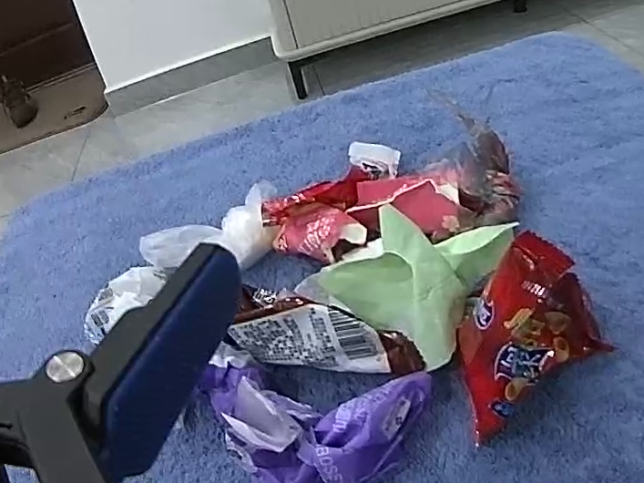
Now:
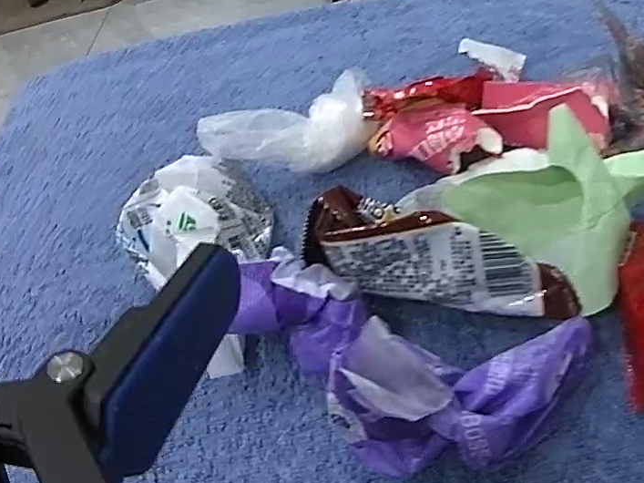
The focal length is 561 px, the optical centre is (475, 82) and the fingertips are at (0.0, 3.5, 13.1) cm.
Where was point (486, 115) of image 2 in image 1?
[356, 212]
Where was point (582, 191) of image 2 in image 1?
[412, 271]
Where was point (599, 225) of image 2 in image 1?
[430, 297]
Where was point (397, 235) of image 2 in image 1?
[272, 317]
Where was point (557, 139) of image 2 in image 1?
[387, 231]
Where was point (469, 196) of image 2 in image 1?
[339, 281]
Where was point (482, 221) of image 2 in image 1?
[347, 300]
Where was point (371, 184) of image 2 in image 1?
[278, 276]
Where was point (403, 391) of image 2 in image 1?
[270, 430]
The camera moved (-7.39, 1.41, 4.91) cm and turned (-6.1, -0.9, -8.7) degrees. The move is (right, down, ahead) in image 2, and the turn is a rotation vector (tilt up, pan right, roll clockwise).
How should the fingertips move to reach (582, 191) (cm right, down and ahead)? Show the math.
In image 1: (412, 271)
Lens distortion: small
Corrected for the turn = (412, 271) rotated by (6.1, 0.9, 8.7) degrees = (400, 196)
Parallax in x = 400 - 582 = -182 px
Pixels from centre = 400 - 475 = -75 px
Depth = (focal length * move right - pixels from centre * move ahead) / parallax = (561 * (-7.39) - (-75) * 4.91) / (-182) = (-4145.79 - (-368.25)) / (-182) = -3777.54 / (-182) = 20.8 cm
Right of the camera ≈ 4.1 cm
Down from the camera ≈ 4.2 cm
Offset = (right, down, depth) - fingertips = (4.1, 4.2, 20.8) - (0.0, 3.5, 13.1) = (4.1, 0.7, 7.7) cm
Between the fingers? no
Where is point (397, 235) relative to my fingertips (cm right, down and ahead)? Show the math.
In image 1: (272, 317)
Lens distortion: too large to triangulate
Depth ≈ 18.4 cm
Right of the camera ≈ -2.7 cm
Down from the camera ≈ 5.2 cm
Offset = (right, down, depth) - fingertips = (-2.7, 5.2, 18.4) - (0.0, 3.5, 13.1) = (-2.7, 1.7, 5.3) cm
Between the fingers? no
